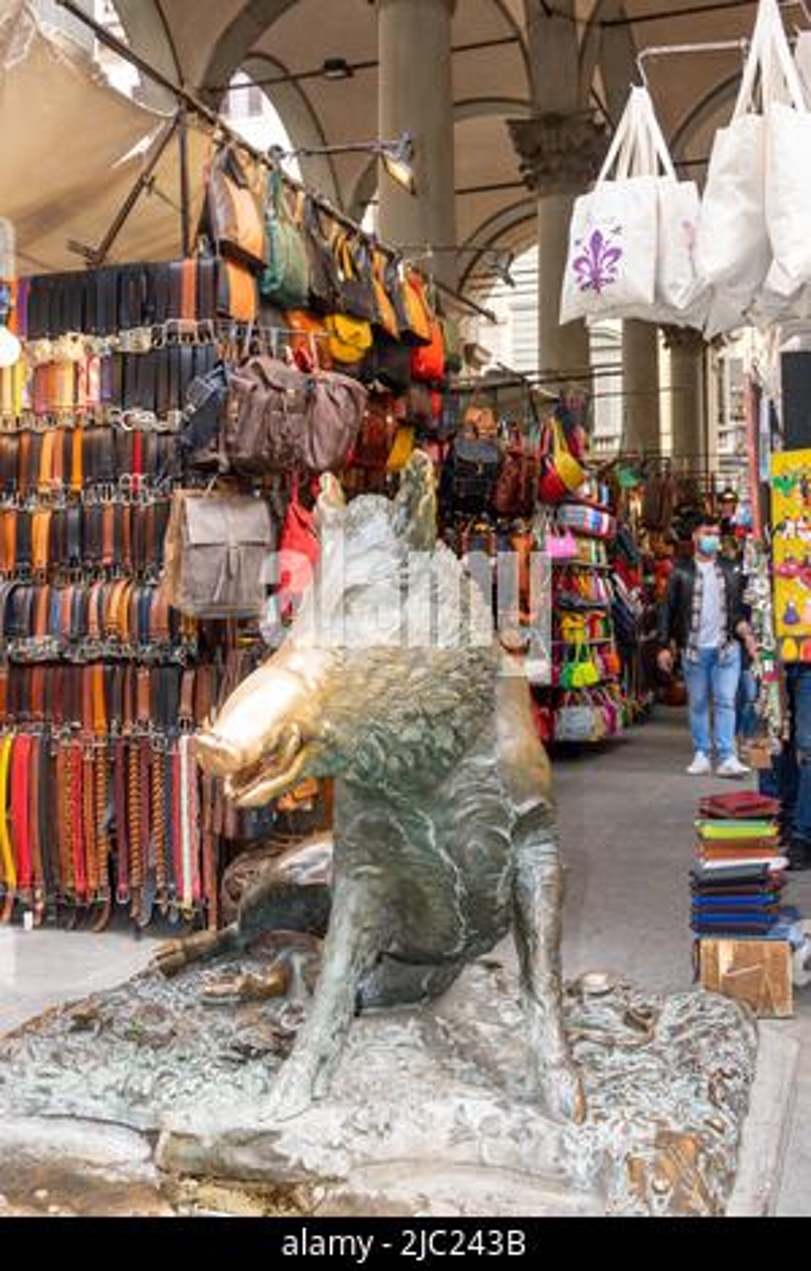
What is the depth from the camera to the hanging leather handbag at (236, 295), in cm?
607.6
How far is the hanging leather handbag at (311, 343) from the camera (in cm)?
664.3
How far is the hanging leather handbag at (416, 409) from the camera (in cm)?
798.8
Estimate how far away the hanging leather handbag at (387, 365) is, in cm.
754.3
